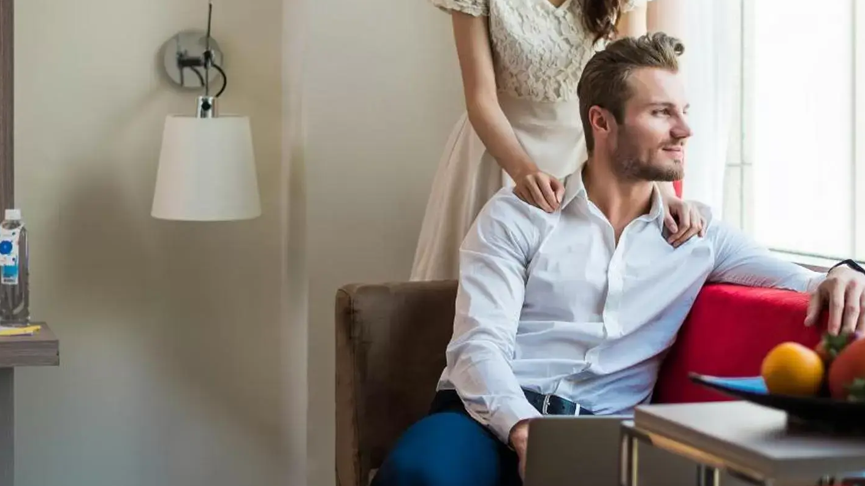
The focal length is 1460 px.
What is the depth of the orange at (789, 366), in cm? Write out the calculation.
Endpoints: (760, 369), (825, 369)
Physical size ≈ 7.2 cm
Size in the image = 825 - 760 = 65 px
Depth = focal length * physical size / size in the image = 1460 * 7.2 / 65 = 161.7 cm
